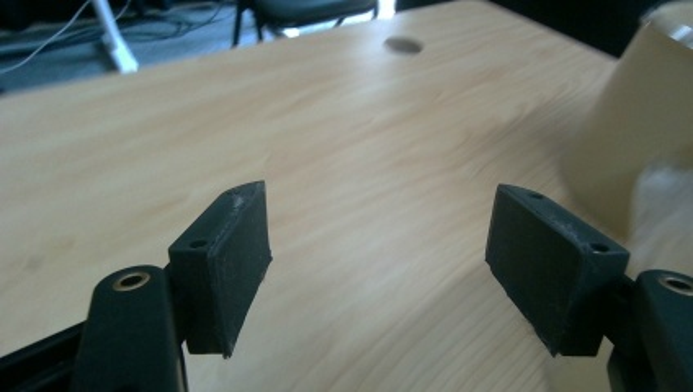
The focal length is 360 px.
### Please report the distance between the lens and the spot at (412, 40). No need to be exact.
The camera is 468 millimetres from the spot at (412, 40).

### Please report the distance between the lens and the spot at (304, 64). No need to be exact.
The camera is 400 millimetres from the spot at (304, 64).

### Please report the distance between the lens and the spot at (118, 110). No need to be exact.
The camera is 315 millimetres from the spot at (118, 110).

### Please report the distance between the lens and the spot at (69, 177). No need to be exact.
The camera is 258 millimetres from the spot at (69, 177).

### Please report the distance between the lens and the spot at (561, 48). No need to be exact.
The camera is 492 millimetres from the spot at (561, 48).

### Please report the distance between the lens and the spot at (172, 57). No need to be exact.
The camera is 1539 millimetres from the spot at (172, 57).

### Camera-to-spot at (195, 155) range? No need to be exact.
284 millimetres.

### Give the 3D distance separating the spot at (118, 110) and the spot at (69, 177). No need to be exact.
Best guess: 85 millimetres.

